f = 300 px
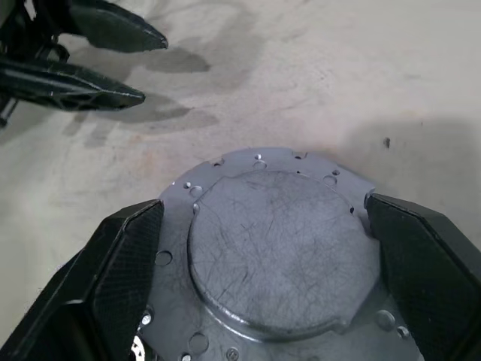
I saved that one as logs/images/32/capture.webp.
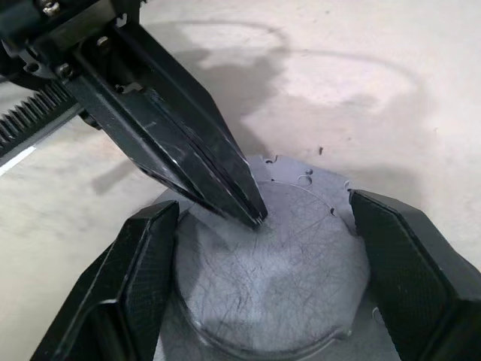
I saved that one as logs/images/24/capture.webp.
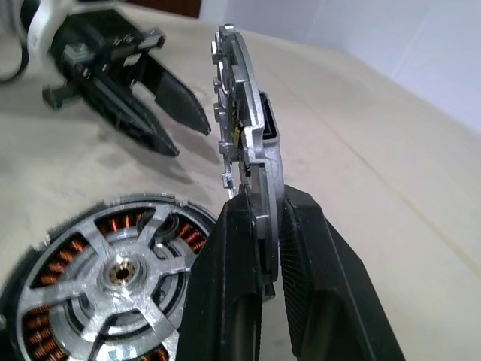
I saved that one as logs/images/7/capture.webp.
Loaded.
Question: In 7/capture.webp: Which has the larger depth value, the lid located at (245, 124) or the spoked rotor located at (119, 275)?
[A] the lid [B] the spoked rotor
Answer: [B] the spoked rotor

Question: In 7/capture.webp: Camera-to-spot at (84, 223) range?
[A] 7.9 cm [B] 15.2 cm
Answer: [B] 15.2 cm

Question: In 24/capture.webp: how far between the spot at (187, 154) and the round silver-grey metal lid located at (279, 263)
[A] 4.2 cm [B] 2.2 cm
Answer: [A] 4.2 cm

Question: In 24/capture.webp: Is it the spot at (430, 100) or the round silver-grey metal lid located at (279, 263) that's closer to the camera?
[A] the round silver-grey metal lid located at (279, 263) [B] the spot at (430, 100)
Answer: [A] the round silver-grey metal lid located at (279, 263)

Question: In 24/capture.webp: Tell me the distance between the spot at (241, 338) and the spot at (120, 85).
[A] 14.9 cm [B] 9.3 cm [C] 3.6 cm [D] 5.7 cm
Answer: [B] 9.3 cm

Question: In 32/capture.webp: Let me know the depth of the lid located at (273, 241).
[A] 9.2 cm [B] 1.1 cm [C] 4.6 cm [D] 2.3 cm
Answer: [A] 9.2 cm

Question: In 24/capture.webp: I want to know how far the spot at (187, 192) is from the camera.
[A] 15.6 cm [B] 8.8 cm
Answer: [B] 8.8 cm

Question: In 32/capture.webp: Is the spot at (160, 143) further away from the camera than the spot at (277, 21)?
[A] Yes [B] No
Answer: [B] No

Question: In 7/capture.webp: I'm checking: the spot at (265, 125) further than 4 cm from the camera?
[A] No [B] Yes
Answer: [B] Yes

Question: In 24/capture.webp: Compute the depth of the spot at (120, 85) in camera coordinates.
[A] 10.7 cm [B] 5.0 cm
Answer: [A] 10.7 cm

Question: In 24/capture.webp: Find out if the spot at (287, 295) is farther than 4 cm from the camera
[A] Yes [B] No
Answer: [A] Yes

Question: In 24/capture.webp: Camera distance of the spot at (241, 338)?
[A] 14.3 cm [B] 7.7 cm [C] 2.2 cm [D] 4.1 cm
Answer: [B] 7.7 cm

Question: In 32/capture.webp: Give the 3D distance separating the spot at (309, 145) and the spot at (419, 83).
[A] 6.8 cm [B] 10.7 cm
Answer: [A] 6.8 cm

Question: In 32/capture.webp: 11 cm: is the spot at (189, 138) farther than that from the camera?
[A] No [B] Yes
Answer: [B] Yes

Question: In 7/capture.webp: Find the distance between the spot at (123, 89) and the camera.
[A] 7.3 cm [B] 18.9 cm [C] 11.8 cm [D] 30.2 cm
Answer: [B] 18.9 cm

